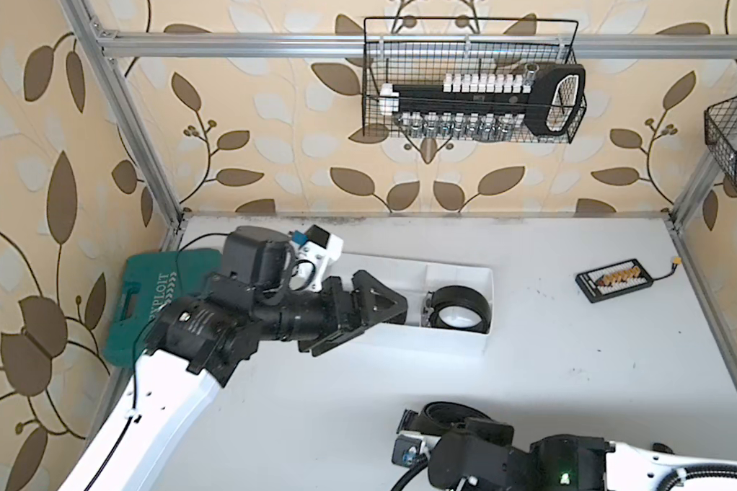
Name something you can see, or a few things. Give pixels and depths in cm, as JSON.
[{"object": "black parallel charging board", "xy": [619, 279], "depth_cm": 109.1}]
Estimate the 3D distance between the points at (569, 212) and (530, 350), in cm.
41.7
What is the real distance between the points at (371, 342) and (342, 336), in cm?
24.4
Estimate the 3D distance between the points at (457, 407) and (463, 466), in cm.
32.1
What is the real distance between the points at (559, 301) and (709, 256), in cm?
39.1
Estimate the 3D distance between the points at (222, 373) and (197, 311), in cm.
6.1
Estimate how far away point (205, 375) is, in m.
0.46
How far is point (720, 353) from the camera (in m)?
1.01
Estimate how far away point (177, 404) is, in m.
0.44
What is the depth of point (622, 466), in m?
0.49
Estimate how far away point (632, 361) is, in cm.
98.7
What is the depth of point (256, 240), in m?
0.51
